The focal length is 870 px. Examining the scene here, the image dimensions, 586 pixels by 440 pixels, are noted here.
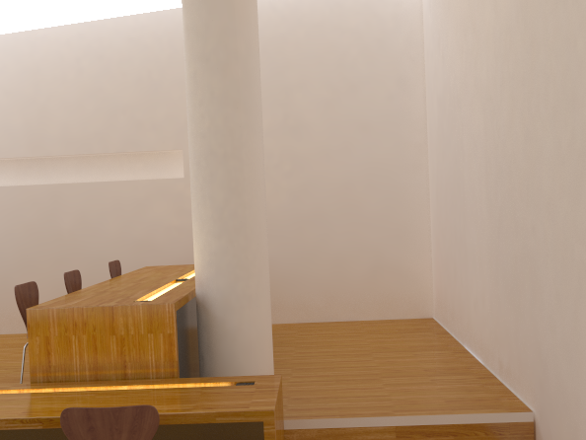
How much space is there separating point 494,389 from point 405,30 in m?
4.07

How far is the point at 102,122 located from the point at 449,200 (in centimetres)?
329

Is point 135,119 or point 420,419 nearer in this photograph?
point 420,419

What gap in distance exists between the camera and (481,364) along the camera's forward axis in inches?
222

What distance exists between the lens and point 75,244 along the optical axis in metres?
8.07

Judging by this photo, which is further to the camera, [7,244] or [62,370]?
[7,244]

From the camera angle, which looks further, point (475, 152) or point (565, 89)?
point (475, 152)

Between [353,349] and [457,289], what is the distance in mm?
921

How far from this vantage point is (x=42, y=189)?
8.07 meters

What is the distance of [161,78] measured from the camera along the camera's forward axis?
8.03 m

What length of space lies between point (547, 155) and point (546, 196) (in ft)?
0.62

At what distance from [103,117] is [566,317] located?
5384 millimetres

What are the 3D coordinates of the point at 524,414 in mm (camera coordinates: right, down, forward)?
(1143, 964, 4327)

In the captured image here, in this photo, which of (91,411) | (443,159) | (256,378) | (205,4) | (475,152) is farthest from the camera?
(443,159)

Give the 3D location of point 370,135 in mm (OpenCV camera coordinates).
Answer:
(701, -764, 7988)

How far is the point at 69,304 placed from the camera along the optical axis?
14.9 ft

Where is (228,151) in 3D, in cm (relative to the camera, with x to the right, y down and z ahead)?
(-35, -37, 479)

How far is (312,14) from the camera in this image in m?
7.98

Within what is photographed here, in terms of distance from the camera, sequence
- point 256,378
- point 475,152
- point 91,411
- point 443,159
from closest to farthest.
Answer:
point 91,411, point 256,378, point 475,152, point 443,159

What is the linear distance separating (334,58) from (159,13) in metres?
1.66

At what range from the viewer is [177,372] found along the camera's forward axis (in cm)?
439

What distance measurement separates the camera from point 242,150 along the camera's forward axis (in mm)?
4813

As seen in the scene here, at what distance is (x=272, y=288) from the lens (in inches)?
316
